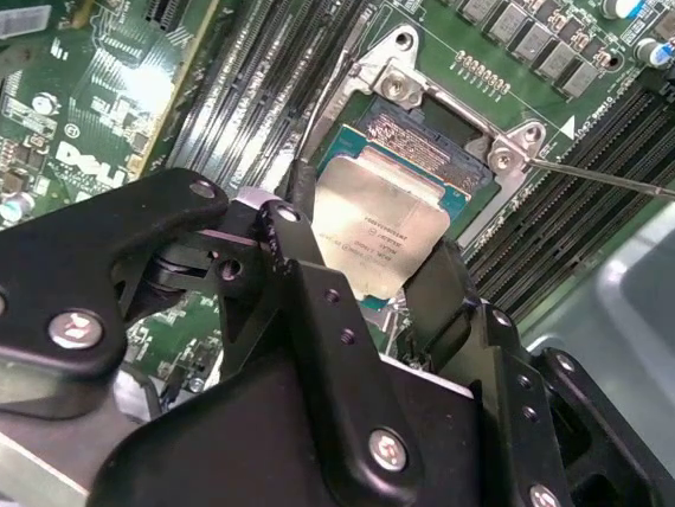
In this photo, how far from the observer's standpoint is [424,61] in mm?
154

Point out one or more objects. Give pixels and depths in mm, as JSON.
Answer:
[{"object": "dark metal-framed socket", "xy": [436, 133], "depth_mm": 164}, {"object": "thin metal lever", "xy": [627, 184], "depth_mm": 128}]

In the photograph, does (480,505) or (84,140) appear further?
(84,140)

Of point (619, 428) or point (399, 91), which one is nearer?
point (619, 428)

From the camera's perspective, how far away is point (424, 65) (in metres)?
0.155

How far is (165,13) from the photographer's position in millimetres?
139

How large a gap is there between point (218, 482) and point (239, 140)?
13.3 cm

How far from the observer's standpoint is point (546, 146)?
0.169m

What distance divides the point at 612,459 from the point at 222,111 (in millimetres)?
148

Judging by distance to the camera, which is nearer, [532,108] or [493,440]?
[493,440]

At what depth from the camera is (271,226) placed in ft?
0.346

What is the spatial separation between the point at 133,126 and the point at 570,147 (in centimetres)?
15.9

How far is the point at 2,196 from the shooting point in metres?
0.183

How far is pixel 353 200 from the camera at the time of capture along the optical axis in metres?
0.141

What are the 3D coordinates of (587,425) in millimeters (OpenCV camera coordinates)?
(53, 36, 98)

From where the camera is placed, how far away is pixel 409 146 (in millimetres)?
164

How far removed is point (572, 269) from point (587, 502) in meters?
0.122

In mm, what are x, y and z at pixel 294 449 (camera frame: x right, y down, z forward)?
(-6, 27, 64)
